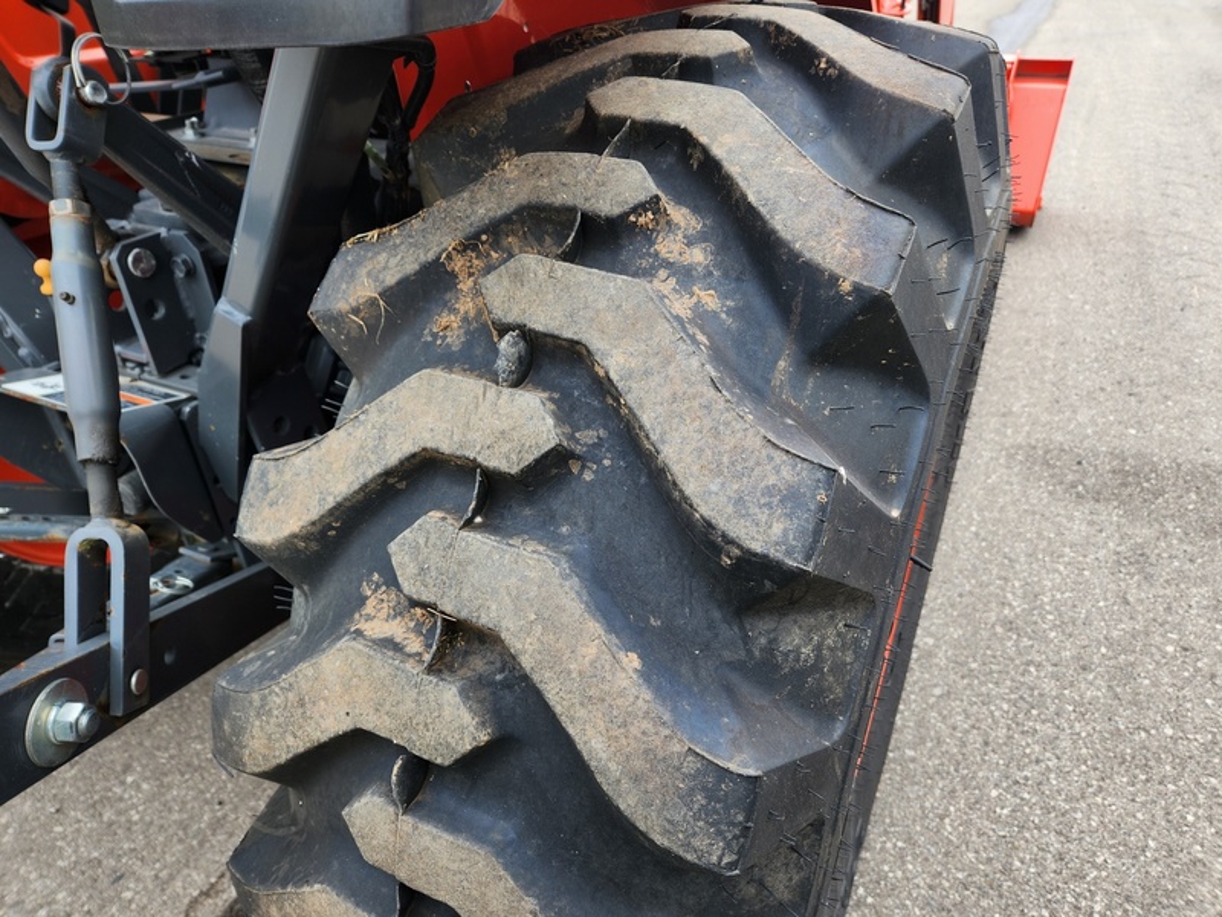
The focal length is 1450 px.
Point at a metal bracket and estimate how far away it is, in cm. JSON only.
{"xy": [110, 604], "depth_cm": 79.6}
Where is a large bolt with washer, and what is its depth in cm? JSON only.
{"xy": [60, 723], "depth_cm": 74.4}
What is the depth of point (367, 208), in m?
0.919
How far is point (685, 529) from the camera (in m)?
0.660
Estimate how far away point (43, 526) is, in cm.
98.9
